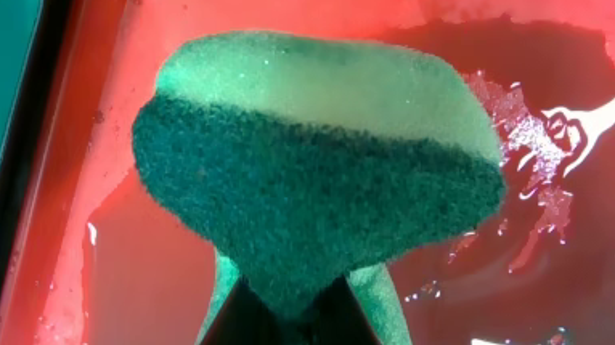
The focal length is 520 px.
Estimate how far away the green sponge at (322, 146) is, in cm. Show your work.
Real size ~ 4.3 cm
Edge pixels: (279, 318), (349, 40)
Size in the image = sqrt((349 - 279)**2 + (318 - 40)**2) = 287 px
Distance from the camera = focal length * real size / size in the image = 520 * 4.3 / 287 = 7.8 cm
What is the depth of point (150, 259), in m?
0.202
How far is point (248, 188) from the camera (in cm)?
7.3
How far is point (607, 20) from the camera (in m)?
0.197
